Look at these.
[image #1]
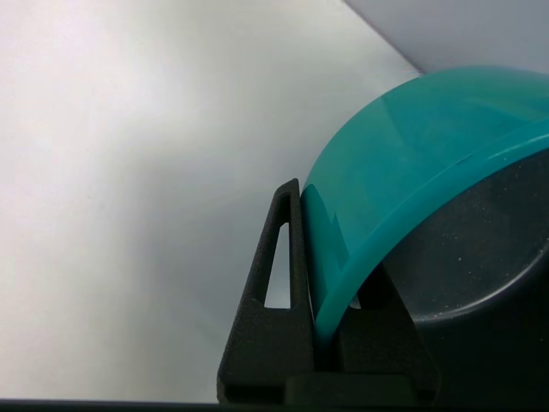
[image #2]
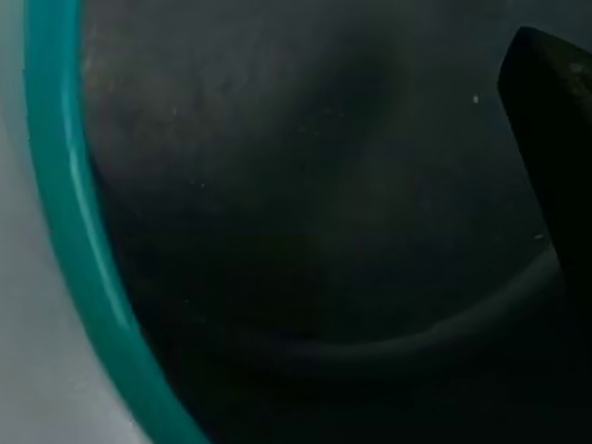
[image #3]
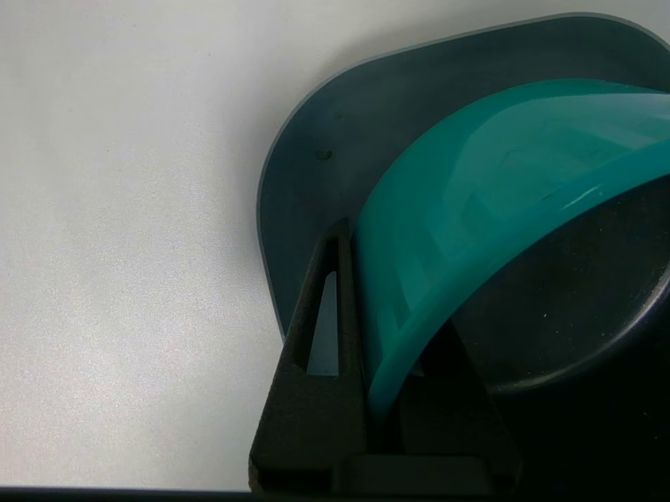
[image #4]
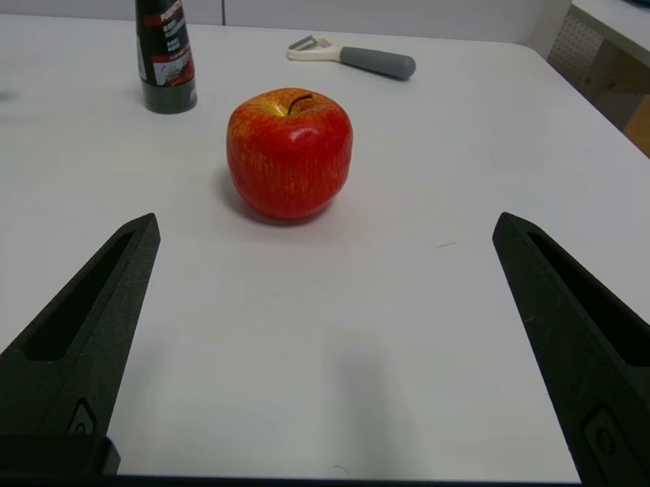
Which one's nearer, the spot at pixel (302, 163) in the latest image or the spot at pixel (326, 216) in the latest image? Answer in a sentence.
I'd say the spot at pixel (302, 163) in the latest image.

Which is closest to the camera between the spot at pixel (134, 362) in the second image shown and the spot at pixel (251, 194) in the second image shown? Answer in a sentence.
It looks like the spot at pixel (134, 362) in the second image shown is nearer.

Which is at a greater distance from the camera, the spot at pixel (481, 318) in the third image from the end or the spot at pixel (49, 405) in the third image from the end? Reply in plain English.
The spot at pixel (481, 318) in the third image from the end, by depth.

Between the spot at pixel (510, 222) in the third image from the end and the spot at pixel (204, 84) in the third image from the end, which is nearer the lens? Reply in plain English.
Closer: the spot at pixel (204, 84) in the third image from the end

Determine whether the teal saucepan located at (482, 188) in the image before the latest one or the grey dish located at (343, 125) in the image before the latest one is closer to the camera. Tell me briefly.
Closer: the teal saucepan

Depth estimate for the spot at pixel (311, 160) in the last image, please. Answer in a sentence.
Its depth is about 245 mm.

